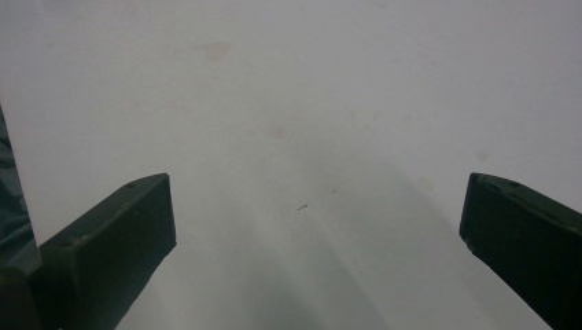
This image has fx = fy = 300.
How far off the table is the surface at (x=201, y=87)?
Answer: Its height is 0.0 inches.
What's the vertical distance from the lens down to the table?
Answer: The camera is at 5.6 inches.
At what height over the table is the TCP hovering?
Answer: I'd estimate 1.8 inches.
